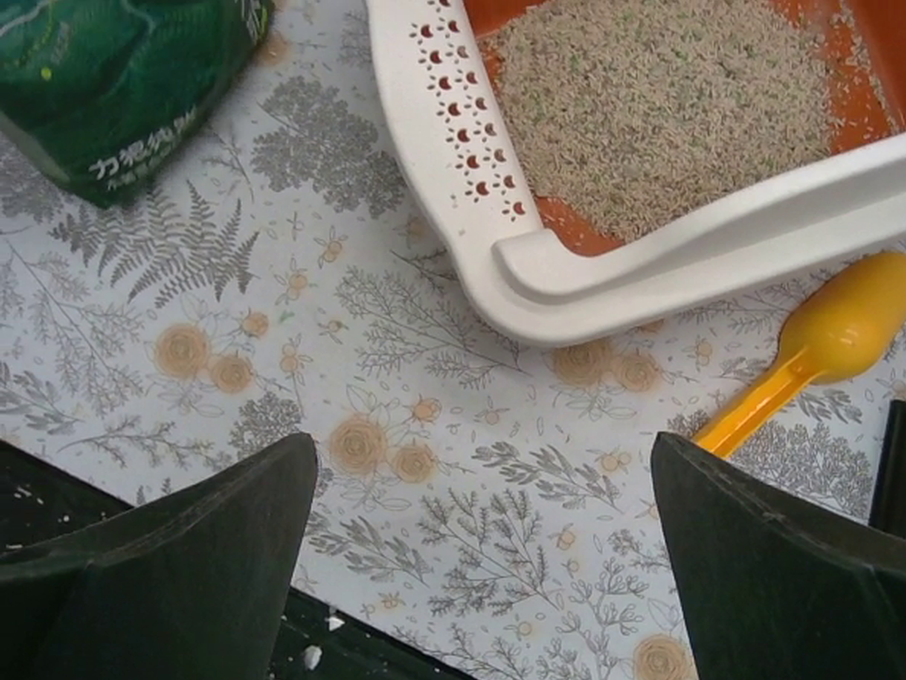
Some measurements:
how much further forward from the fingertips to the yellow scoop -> 19.0 centimeters
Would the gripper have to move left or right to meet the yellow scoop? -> Right
